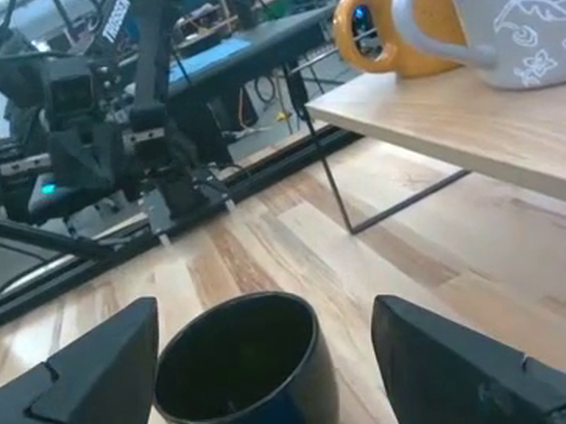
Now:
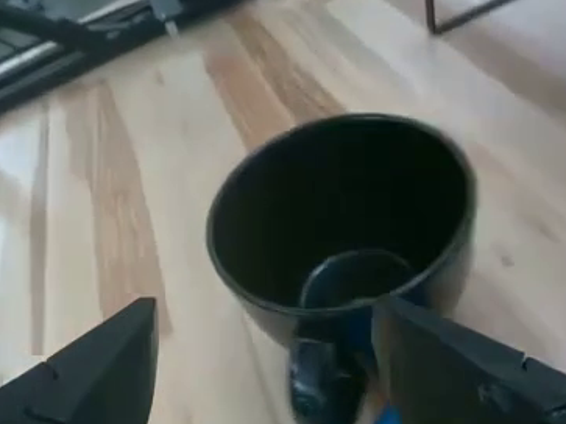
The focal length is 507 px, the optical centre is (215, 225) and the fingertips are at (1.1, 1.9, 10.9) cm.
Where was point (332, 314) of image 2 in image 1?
[232, 420]
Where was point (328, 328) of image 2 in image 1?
out of view
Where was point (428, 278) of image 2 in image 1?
[291, 381]
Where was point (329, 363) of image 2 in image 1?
out of view
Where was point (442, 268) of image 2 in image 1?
[300, 376]
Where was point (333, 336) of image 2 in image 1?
out of view
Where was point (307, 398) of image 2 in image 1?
out of view
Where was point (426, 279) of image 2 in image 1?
[289, 383]
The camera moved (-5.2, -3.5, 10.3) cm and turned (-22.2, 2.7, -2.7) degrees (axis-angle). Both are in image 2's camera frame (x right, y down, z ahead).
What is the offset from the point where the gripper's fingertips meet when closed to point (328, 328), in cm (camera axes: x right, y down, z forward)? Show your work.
In image 1: out of view, so can't triangulate
Depth by eye: about 18.7 cm
Right of the camera = (x - centre x) * depth / focal length = (328 - 215) * 18.7 / 507 = 4.2 cm
Down from the camera = (y - centre y) * depth / focal length = (328 - 225) * 18.7 / 507 = 3.8 cm
Offset = (right, down, depth) - fingertips = (4.2, 3.8, 18.7) - (1.1, 1.9, 10.9) = (3.1, 1.9, 7.8) cm
Between the fingers? no
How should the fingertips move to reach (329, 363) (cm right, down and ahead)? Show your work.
In image 1: out of view, so can't triangulate
Depth by eye: about 19.1 cm
Right of the camera = (x - centre x) * depth / focal length = (329 - 215) * 19.1 / 507 = 4.3 cm
Down from the camera = (y - centre y) * depth / focal length = (363 - 225) * 19.1 / 507 = 5.2 cm
Offset = (right, down, depth) - fingertips = (4.3, 5.2, 19.1) - (1.1, 1.9, 10.9) = (3.2, 3.3, 8.2) cm
Between the fingers? no
